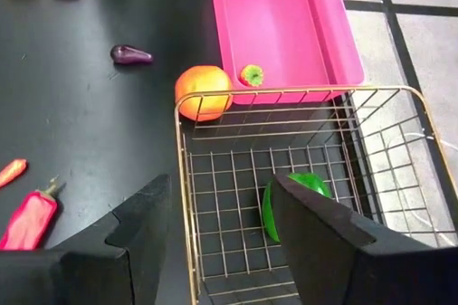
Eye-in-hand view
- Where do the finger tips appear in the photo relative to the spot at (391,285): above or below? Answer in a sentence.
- In the photo, the finger tips are above the spot at (391,285).
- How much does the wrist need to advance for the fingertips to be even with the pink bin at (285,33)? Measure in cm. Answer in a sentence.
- In the pointing direction, the distance still to close between the jaws and the pink bin at (285,33) is 41.8 cm.
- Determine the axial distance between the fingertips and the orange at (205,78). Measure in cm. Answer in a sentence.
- The remaining forward travel before the fingers are even with the orange at (205,78) is 26.6 cm.
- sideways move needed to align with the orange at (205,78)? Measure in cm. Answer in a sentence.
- The lateral move that lines the hand up with the orange at (205,78) is 0.5 cm to the left.
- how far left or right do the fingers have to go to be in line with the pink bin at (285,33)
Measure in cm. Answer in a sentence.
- The sideways correction needed to align the end effector with the pink bin at (285,33) is 12.8 cm to the right.
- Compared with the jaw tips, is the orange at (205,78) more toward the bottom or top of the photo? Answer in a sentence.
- The orange at (205,78) is nearer the top of the photo than the jaw tips.
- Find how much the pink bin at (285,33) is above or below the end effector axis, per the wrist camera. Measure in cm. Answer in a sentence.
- In the wrist view, the vertical jog that puts the tool tip in line with the pink bin at (285,33) is 4.9 cm up.
